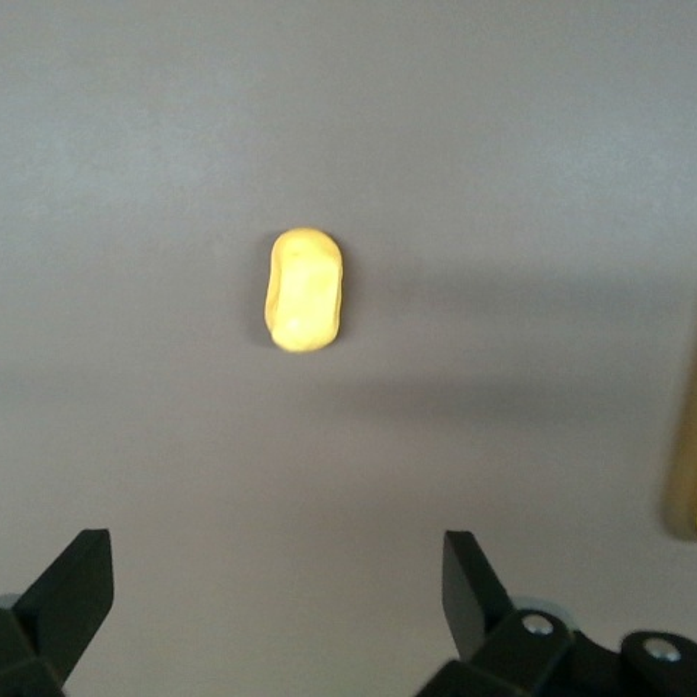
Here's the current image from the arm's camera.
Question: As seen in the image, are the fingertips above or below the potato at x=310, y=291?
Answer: Below.

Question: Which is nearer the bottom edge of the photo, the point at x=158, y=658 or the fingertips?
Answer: The point at x=158, y=658.

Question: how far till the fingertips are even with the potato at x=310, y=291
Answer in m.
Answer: 0.246m.

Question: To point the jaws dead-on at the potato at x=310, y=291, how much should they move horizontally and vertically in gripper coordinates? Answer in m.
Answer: Right by 0.007m, up by 0.086m.

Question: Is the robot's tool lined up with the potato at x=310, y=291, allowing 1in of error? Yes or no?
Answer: No.

